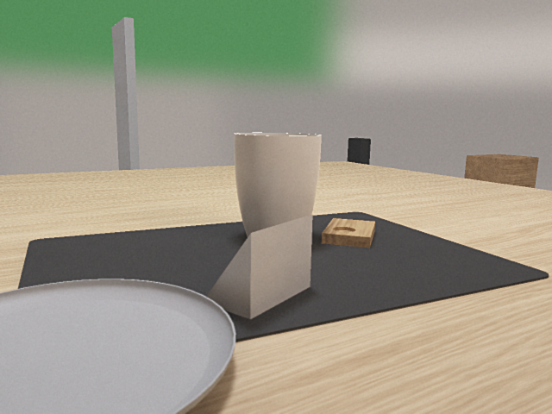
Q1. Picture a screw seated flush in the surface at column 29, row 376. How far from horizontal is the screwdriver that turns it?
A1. 90 degrees

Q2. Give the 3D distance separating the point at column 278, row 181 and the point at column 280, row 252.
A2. 13.8 cm

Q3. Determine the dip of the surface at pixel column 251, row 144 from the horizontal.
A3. 90 degrees

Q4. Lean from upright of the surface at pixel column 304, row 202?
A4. 9 degrees

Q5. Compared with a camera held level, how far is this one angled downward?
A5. 11 degrees

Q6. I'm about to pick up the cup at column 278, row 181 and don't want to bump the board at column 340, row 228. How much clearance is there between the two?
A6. 1.7 cm

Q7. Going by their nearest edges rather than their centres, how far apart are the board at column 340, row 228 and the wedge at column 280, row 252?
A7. 11.3 cm

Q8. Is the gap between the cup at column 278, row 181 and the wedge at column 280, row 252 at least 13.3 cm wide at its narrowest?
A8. no

